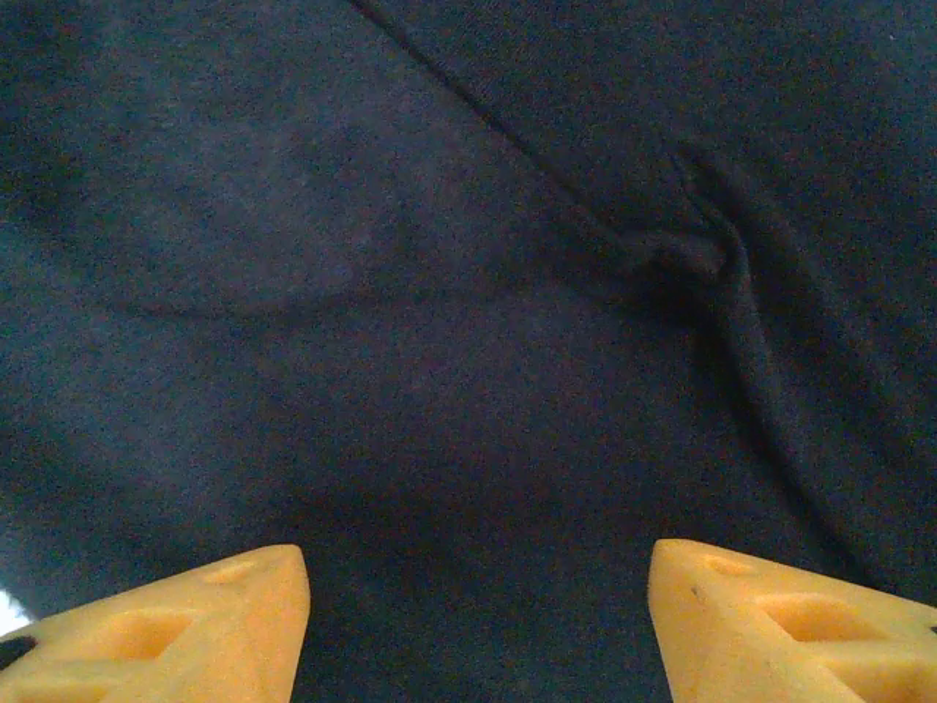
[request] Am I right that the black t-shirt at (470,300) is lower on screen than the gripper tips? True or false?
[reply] False.
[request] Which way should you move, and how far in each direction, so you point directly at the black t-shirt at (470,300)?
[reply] Go 0.1 cm left and 3.2 cm up.
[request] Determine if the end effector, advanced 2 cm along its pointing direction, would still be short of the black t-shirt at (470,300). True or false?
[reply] True.
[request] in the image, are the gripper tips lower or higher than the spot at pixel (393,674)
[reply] The gripper tips are higher in the image.
